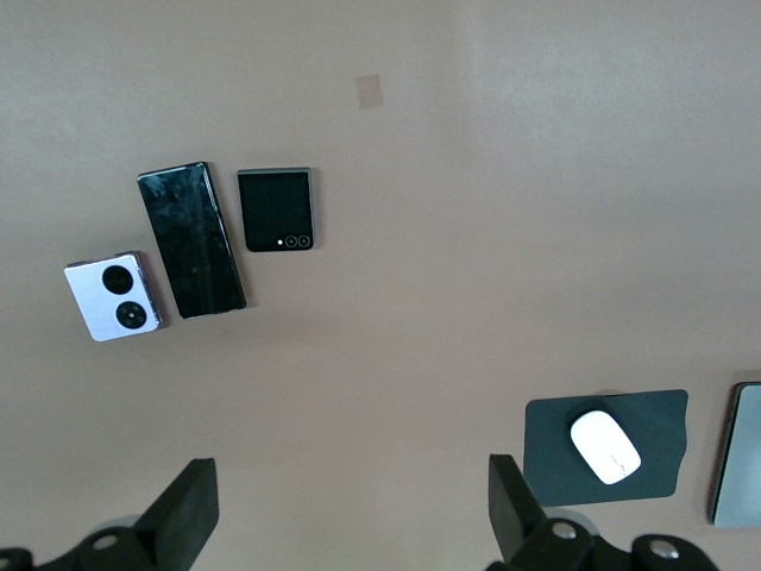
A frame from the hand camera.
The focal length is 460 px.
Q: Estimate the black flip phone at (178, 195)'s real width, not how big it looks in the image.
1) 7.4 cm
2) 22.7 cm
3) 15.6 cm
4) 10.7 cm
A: 1
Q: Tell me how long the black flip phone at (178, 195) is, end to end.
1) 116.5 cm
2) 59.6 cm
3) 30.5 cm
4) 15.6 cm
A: 4
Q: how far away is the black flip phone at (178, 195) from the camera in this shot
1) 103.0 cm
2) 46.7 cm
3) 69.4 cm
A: 2
